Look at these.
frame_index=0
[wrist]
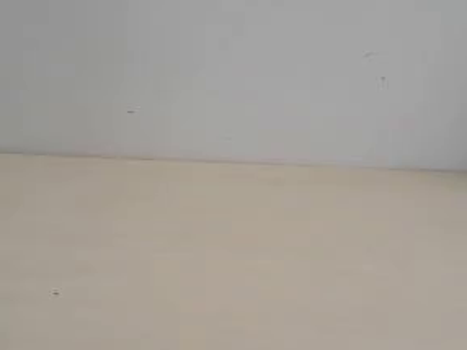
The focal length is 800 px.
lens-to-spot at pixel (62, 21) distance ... 65.0 cm.
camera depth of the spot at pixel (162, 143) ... 68.9 cm.
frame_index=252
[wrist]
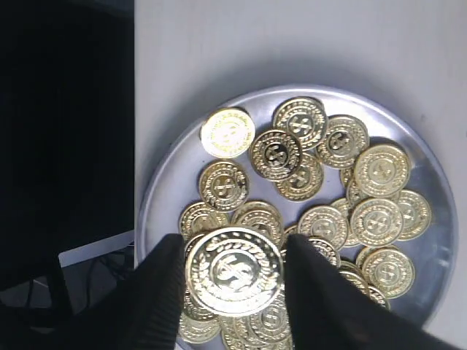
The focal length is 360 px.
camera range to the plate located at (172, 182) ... 23.0 cm.
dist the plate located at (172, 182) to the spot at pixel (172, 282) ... 13.6 cm.
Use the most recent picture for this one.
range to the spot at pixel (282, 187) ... 23.9 cm.
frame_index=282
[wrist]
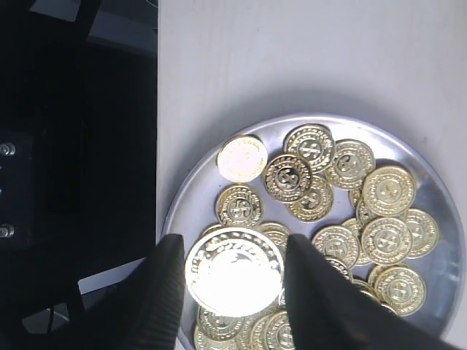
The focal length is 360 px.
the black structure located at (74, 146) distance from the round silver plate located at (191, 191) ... 18.3 cm.
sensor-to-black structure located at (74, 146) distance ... 36.5 cm.
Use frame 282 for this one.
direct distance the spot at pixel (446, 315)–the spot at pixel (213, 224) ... 16.9 cm.
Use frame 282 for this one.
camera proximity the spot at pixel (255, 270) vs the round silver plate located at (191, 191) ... The spot at pixel (255, 270).
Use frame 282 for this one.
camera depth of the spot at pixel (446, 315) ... 24.5 cm.
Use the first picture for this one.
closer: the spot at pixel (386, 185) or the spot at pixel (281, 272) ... The spot at pixel (281, 272).
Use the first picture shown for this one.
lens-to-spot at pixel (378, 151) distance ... 68.2 cm.
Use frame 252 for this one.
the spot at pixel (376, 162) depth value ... 23.2 cm.
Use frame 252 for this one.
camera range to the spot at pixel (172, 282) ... 9.8 cm.
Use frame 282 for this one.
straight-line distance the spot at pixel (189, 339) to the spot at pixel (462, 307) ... 19.3 cm.
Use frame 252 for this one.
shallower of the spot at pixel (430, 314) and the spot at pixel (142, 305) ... The spot at pixel (142, 305).
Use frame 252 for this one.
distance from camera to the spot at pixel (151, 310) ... 7.5 cm.
